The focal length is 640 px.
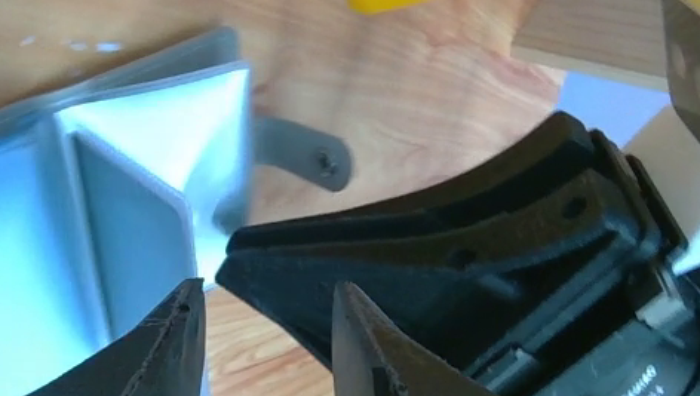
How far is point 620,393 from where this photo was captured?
20.0 cm

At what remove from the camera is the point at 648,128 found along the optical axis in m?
0.208

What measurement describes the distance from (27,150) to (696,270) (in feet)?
0.609

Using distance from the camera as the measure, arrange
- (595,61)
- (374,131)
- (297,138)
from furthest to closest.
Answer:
(595,61), (374,131), (297,138)

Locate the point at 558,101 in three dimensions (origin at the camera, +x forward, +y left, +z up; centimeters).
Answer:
(72.8, -22.2, 10.4)

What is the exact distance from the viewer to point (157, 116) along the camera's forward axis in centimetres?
19.1

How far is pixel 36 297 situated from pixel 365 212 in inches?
4.21

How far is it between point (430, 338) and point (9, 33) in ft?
0.481

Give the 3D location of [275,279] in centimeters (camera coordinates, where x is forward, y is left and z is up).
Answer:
(20.6, 2.5, -2.7)

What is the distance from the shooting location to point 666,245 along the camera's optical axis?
0.586 feet

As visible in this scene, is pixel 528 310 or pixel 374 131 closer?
pixel 528 310

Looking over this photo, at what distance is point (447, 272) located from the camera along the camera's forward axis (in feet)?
0.605

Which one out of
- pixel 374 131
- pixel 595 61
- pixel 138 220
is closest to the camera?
pixel 138 220

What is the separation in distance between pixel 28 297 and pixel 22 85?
0.204ft

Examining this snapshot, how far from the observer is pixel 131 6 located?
0.183 metres

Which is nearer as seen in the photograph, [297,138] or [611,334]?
[611,334]

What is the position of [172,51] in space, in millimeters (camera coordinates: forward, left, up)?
(204, 58, 48)

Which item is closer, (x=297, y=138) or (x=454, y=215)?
(x=454, y=215)

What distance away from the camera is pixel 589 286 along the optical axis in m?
0.178

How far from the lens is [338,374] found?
12.5 cm

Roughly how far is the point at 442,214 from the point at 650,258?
0.060 meters

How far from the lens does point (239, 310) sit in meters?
0.293

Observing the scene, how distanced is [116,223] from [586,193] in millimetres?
129
